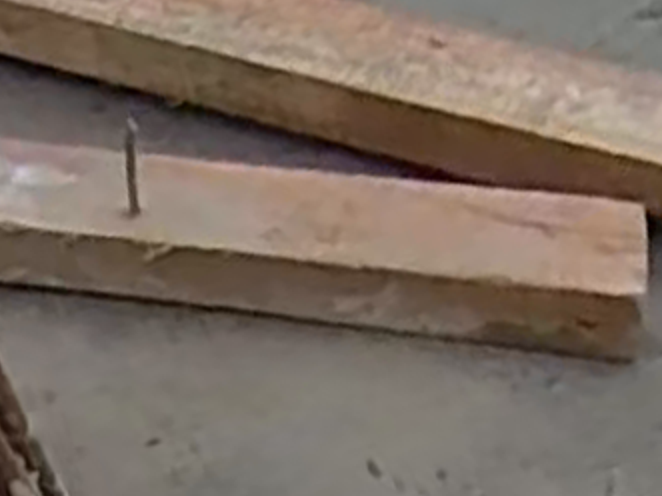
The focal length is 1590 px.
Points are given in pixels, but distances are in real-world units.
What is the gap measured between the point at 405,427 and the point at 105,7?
0.858ft

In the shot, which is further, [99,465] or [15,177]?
[15,177]

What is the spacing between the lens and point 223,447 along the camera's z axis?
25.16 inches

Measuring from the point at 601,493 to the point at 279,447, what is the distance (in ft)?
0.415

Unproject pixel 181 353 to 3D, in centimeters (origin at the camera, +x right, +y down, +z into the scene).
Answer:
(-6.4, 4.5, 67.8)

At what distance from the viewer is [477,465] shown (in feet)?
2.070

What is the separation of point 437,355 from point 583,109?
12.9 cm

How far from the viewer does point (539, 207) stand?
0.677 m

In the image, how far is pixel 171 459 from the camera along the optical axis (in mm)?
634

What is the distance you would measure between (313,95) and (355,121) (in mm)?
22

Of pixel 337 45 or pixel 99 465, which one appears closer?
pixel 99 465

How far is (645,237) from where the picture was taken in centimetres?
67.6

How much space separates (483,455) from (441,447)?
0.017 m

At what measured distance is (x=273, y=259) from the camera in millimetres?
665

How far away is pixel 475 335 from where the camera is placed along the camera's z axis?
0.667 m

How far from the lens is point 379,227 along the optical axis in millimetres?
666

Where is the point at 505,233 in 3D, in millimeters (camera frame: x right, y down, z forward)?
(72, -6, 666)

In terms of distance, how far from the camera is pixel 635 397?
657 mm

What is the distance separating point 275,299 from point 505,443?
0.114 m

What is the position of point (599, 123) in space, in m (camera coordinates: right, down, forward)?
(0.115, -0.054, 0.702)
